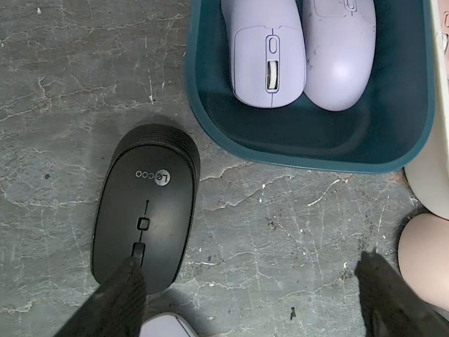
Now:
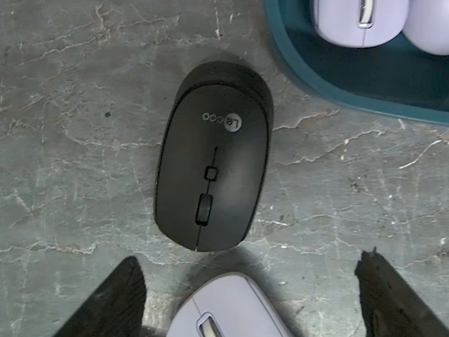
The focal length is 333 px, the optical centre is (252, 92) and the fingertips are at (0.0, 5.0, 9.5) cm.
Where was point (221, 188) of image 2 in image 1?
[152, 236]
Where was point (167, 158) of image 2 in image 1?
[104, 212]
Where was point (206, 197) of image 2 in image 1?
[139, 245]
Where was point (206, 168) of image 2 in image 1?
[139, 220]
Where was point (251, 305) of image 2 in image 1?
out of view
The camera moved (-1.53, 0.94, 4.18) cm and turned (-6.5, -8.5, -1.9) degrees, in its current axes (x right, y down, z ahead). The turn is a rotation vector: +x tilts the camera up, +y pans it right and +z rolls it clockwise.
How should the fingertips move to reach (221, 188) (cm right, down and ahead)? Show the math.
Same point in image 1: (152, 236)
Lens distortion: small
Corrected for the turn = (152, 236) rotated by (6.5, 8.5, 1.9) degrees = (203, 187)
Disparity in x = 203 − 221 = -18 px
Pixels from centre = 203 − 252 = -49 px
Depth = (focal length × move right − pixels from centre × move ahead) ÷ disparity = (333 × (-1.53) − (-49) × 4.18) ÷ (-18) = (-509.49 − (-204.82)) ÷ (-18) = -304.67 ÷ (-18) = 16.9 cm
Right of the camera ≈ -1.6 cm
Down from the camera ≈ 4.5 cm
Offset = (right, down, depth) − fingertips = (-1.6, 4.5, 16.9) − (0.0, 5.0, 9.5) = (-1.6, -0.5, 7.4) cm
Between the fingers? no
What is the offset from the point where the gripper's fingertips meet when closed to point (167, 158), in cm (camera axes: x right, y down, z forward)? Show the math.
Same point in image 1: (104, 212)
Lens distortion: small
Corrected for the turn = (104, 212) rotated by (6.5, 8.5, 1.9) degrees = (161, 162)
Disparity in x = 161 − 167 = -6 px, too small to triangulate
Estimated depth ≈ 17.6 cm
Right of the camera ≈ -4.5 cm
Down from the camera ≈ 3.2 cm
Offset = (right, down, depth) − fingertips = (-4.5, 3.2, 17.6) − (0.0, 5.0, 9.5) = (-4.5, -1.8, 8.1) cm
Between the fingers? no
